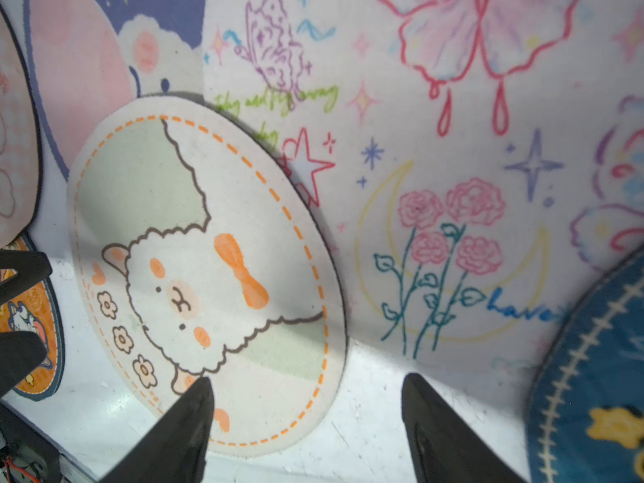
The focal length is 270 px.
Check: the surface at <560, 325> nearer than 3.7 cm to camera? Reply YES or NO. NO.
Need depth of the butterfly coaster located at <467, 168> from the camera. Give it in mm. About 88 mm.
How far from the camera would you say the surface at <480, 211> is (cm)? About 9.0 cm.
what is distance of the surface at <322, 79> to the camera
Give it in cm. About 9.5 cm.
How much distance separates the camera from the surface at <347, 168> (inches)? About 3.9 in.
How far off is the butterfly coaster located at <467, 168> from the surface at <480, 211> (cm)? About 1.3 cm.
